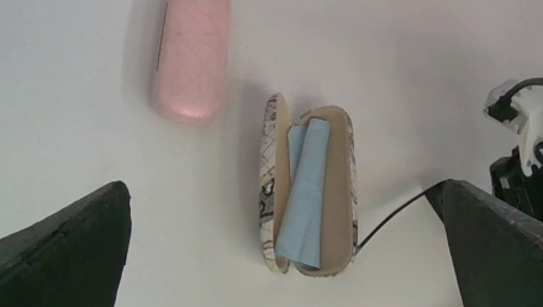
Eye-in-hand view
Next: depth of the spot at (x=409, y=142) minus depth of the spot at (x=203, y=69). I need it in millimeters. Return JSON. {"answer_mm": 108}
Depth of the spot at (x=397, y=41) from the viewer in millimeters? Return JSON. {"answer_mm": 625}
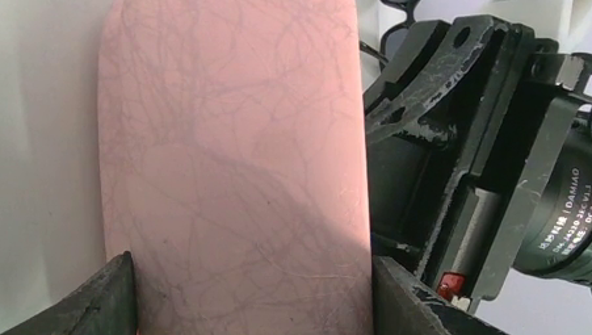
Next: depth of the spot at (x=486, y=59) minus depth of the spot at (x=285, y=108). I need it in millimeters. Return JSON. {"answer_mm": 54}
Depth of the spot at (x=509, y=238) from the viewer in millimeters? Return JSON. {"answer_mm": 180}
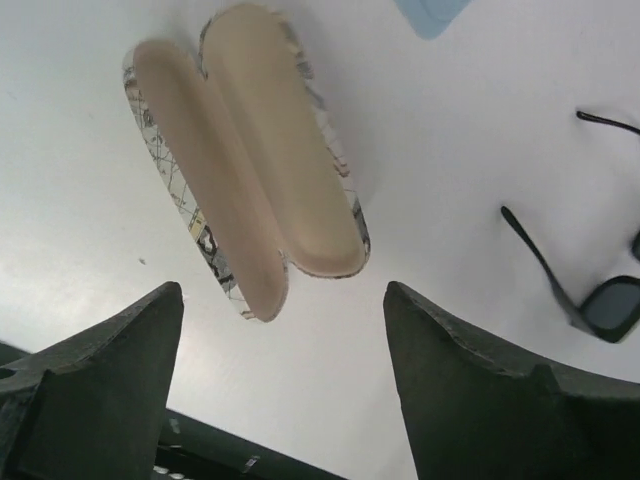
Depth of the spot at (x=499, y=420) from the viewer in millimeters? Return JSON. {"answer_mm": 72}
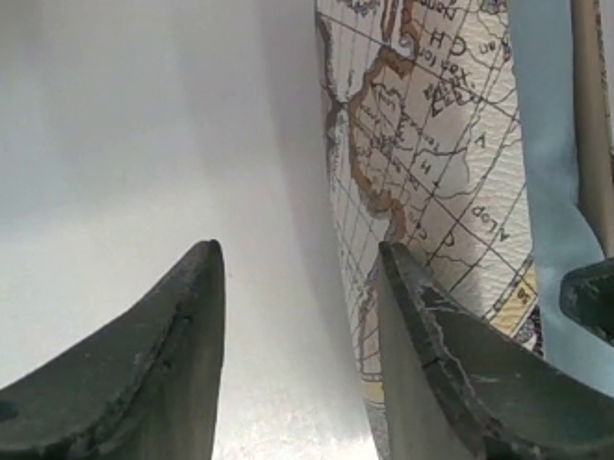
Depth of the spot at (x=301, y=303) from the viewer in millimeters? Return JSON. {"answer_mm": 213}
